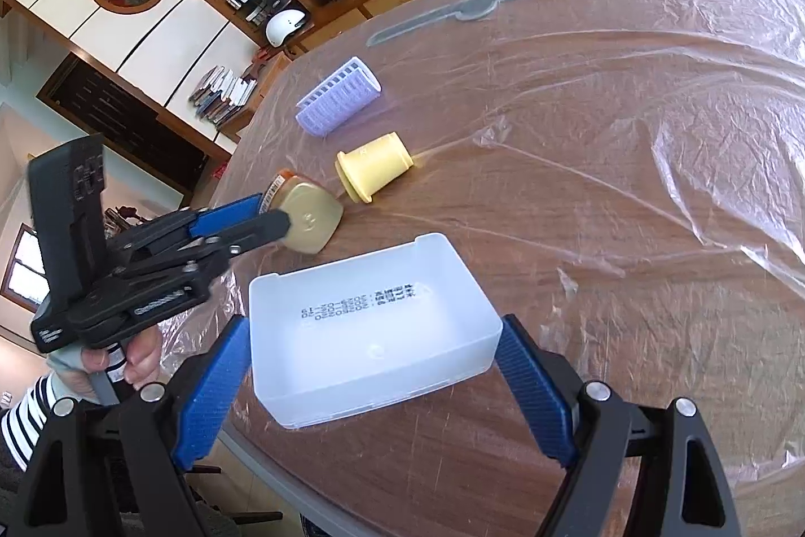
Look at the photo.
the round wooden table at (619, 276) range from camera (centimetres): 11.6
true width of the white plastic box at (371, 332) (centimetres): 5.3
measured distance the white plastic box at (371, 332) to the round wooden table at (619, 276) (centimetres): 10.1
